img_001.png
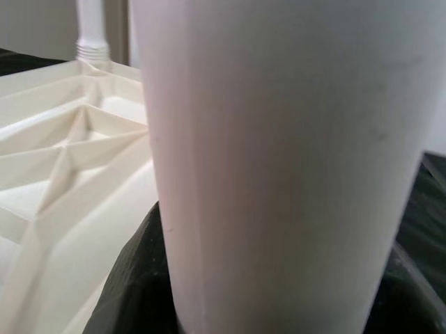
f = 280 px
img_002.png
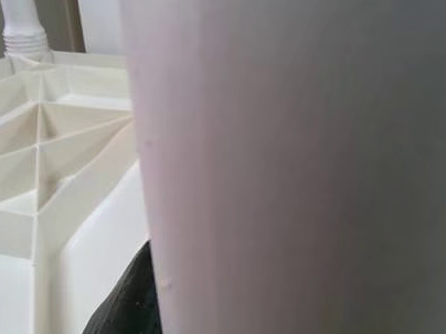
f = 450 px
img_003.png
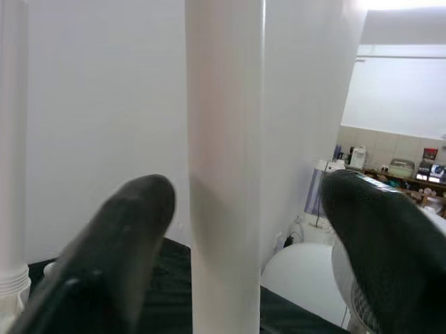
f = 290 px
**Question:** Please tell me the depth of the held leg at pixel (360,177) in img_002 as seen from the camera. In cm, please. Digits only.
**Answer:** 4.7

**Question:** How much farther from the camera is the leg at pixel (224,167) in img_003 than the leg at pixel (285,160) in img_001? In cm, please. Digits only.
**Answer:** 4.5

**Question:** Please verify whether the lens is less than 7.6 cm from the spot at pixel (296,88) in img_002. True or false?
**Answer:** true

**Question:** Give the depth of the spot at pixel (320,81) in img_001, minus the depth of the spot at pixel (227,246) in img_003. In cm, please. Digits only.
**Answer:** -5.5

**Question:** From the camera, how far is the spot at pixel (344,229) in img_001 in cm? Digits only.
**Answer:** 5.5

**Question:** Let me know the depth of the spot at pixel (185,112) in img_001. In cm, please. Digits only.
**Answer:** 5.1

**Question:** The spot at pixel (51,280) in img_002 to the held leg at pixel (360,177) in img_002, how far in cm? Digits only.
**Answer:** 24.6

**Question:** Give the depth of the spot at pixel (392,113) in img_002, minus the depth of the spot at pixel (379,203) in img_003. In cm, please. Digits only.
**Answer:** -2.6

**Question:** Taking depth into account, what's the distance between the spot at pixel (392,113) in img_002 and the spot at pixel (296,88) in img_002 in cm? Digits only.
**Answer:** 1.0

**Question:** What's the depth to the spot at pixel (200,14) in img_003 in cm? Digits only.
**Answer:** 8.9

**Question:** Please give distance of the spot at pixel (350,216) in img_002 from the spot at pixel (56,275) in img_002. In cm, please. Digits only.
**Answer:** 24.5

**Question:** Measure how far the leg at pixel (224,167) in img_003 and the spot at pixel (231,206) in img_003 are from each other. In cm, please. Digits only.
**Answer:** 1.4

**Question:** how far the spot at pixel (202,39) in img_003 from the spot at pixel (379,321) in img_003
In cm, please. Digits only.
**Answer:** 9.5

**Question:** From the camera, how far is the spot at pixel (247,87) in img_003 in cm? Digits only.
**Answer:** 9.1

